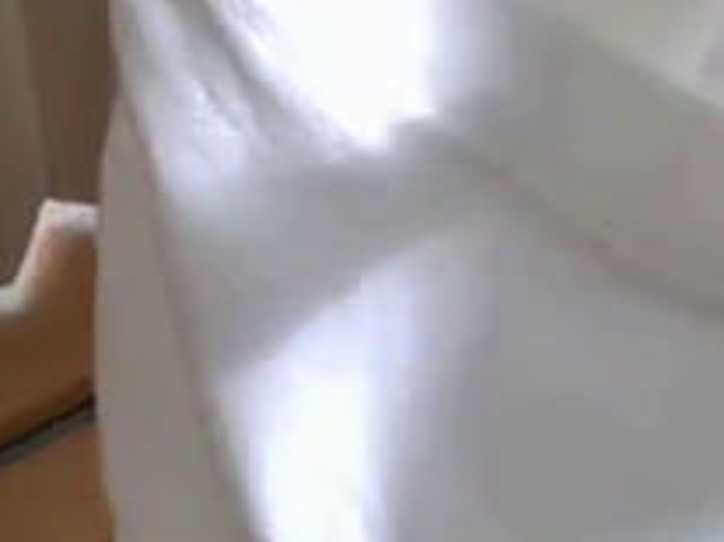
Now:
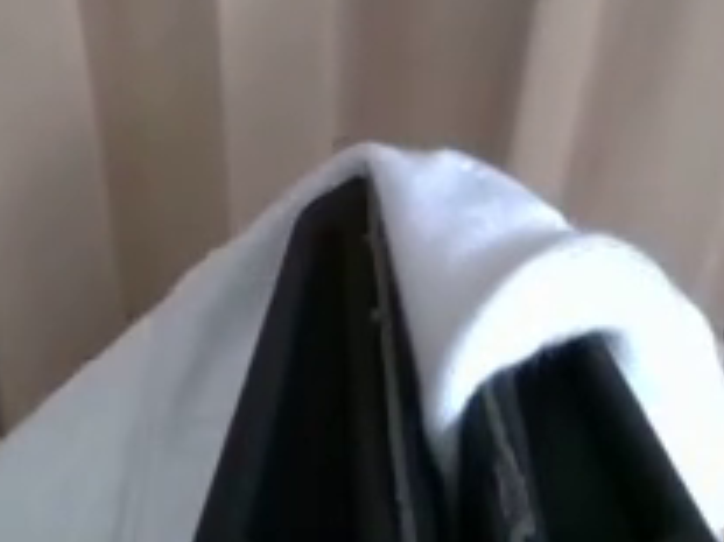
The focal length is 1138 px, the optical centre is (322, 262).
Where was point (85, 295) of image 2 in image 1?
out of view
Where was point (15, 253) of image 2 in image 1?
out of view
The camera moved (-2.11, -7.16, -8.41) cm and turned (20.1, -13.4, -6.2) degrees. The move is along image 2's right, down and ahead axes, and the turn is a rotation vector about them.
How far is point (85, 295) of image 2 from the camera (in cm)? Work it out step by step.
Same point in image 1: out of view, so can't triangulate
Depth by eye ≈ 77.6 cm
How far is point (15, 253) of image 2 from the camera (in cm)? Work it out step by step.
Same point in image 1: out of view, so can't triangulate
Depth by eye ≈ 73.3 cm
